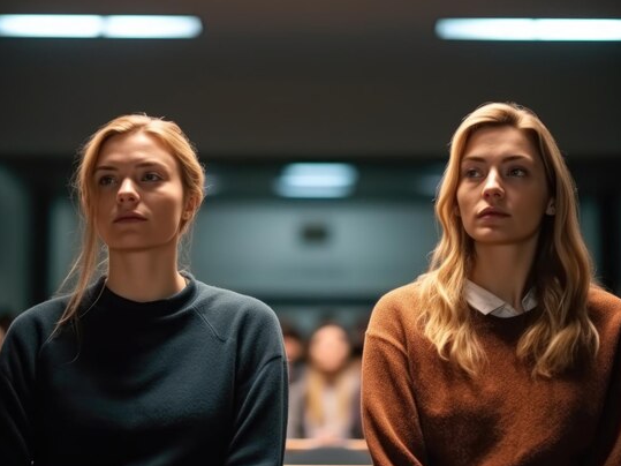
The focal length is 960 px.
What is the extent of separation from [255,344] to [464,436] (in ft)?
1.49

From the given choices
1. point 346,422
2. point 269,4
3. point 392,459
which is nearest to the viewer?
point 392,459

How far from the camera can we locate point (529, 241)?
2.01 meters

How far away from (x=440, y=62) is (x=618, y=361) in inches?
174

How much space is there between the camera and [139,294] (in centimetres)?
196

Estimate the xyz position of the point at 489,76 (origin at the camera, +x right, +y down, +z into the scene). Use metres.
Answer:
(1.15, -1.00, 6.15)

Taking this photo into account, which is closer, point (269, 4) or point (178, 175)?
point (178, 175)

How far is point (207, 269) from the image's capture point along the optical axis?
768cm

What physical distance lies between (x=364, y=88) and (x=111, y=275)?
4.45 m

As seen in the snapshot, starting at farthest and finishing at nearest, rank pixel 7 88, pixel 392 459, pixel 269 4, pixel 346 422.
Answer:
pixel 7 88
pixel 269 4
pixel 346 422
pixel 392 459

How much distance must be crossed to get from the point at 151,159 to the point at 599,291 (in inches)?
38.5

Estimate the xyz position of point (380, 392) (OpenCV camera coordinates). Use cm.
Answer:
(14, 31, 187)

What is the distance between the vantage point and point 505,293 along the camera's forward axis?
1989 millimetres

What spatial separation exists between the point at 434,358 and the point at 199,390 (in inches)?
18.5

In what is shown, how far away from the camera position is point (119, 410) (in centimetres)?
184

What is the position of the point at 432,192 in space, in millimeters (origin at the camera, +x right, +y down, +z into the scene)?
(913, -306, 7148)

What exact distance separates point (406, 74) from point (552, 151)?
434 cm

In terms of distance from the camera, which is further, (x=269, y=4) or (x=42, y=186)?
(x=42, y=186)

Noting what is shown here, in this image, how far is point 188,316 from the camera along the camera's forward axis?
6.44 feet

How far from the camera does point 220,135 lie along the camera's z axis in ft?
20.6

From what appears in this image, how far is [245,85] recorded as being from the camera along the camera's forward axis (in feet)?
20.4

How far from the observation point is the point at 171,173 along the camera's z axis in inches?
76.9

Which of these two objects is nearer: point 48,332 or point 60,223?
point 48,332
